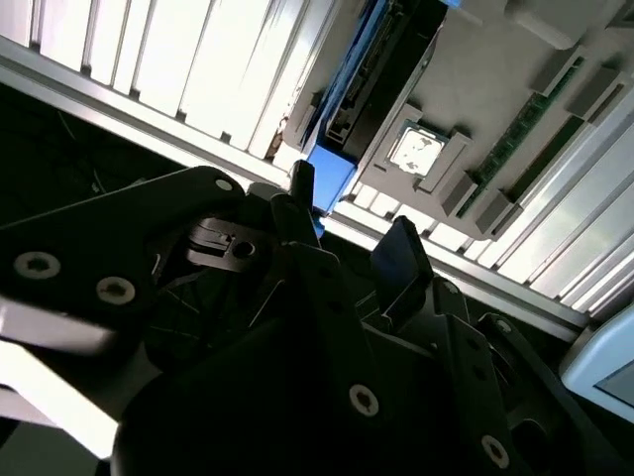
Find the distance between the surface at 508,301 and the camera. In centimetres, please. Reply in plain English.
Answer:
The surface at 508,301 sits 40.1 cm from the camera.
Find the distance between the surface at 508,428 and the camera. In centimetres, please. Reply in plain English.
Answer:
The surface at 508,428 sits 7.4 cm from the camera.
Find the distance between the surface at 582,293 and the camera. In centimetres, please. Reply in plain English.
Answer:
The surface at 582,293 sits 39.0 cm from the camera.
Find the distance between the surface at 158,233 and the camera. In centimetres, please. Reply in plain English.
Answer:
The surface at 158,233 sits 8.4 cm from the camera.
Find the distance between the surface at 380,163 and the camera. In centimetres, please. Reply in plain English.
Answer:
The surface at 380,163 sits 31.7 cm from the camera.
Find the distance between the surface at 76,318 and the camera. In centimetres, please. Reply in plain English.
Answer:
The surface at 76,318 sits 6.0 cm from the camera.
